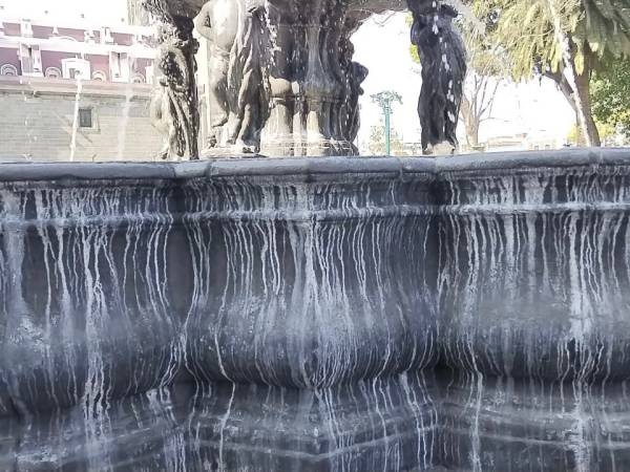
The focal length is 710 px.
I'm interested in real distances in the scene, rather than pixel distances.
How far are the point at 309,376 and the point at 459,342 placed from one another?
57 centimetres

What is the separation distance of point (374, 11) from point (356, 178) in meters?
3.60

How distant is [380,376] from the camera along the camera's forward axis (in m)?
2.56

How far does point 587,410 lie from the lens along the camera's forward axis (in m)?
2.35

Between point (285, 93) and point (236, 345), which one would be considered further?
point (285, 93)

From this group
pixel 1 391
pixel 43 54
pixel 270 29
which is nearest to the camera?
pixel 1 391

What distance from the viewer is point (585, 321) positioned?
2.33 metres

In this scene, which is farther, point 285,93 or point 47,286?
point 285,93

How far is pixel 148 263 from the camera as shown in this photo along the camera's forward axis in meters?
2.50

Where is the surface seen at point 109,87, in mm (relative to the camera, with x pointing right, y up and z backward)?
(-7762, 5618, -26688)

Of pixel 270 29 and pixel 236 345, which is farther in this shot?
pixel 270 29

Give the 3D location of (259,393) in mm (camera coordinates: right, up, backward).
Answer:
(-195, -560, -2502)

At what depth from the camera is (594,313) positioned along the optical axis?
234cm

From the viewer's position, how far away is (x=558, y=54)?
58.9ft

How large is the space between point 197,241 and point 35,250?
23.0 inches

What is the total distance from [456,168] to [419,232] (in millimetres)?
311

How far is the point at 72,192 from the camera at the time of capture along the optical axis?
2236 millimetres

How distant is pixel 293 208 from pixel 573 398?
114 cm

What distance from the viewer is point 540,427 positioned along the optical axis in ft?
7.76

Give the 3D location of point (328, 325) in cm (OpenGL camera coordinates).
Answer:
(4, -30, -239)

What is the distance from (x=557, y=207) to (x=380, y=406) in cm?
92

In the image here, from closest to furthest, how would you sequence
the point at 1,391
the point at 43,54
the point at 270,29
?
1. the point at 1,391
2. the point at 270,29
3. the point at 43,54

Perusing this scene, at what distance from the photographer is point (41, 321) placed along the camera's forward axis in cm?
226
